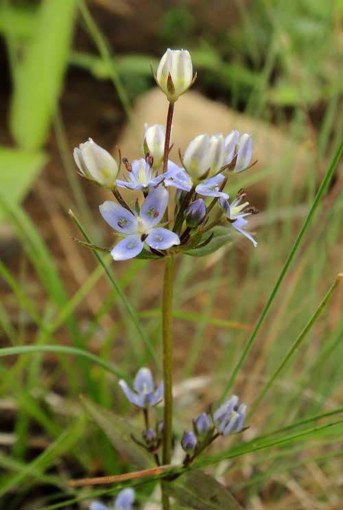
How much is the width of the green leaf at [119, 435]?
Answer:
6 mm
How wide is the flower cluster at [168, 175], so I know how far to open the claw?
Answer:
39 mm
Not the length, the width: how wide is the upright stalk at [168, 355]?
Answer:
2 mm
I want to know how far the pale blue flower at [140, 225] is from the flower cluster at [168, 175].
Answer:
12 mm
